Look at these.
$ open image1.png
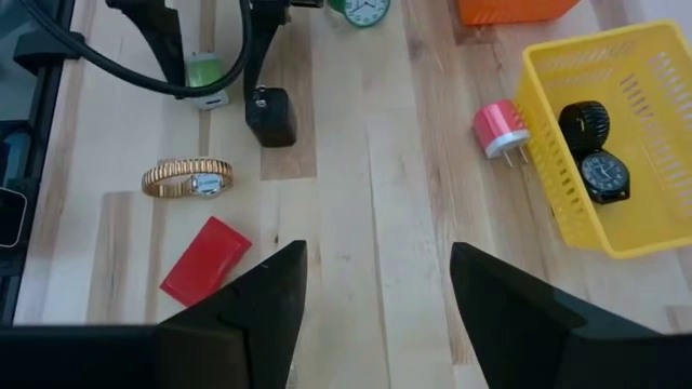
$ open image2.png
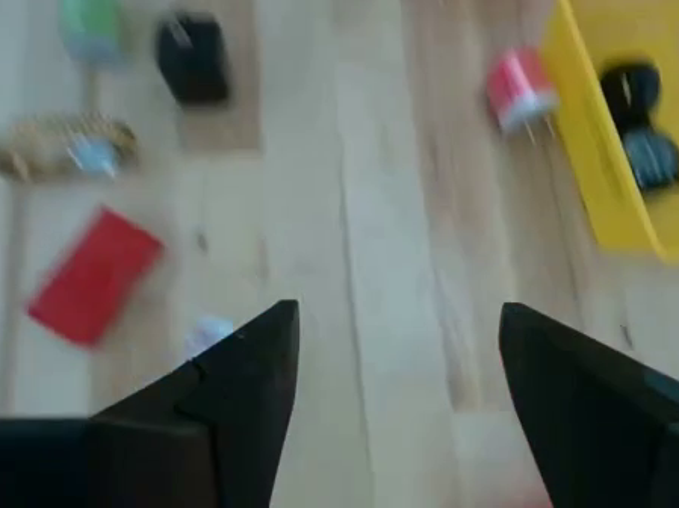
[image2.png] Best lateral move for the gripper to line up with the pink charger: right.
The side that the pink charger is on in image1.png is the right.
